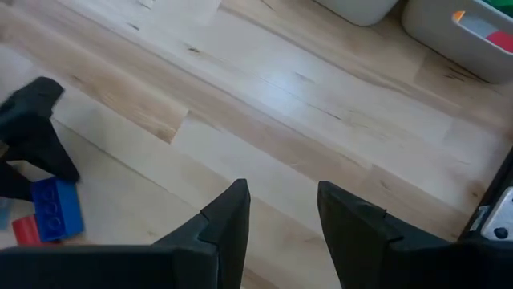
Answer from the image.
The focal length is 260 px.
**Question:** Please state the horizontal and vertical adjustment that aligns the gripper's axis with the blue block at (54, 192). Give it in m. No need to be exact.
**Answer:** left by 0.23 m; down by 0.09 m

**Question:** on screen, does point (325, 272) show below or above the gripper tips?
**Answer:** below

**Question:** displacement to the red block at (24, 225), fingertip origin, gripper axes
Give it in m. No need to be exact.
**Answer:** left by 0.26 m; down by 0.12 m; forward by 0.13 m

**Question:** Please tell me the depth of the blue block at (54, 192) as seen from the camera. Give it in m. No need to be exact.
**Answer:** roughly 0.27 m

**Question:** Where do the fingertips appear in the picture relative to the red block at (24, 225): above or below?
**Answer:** above

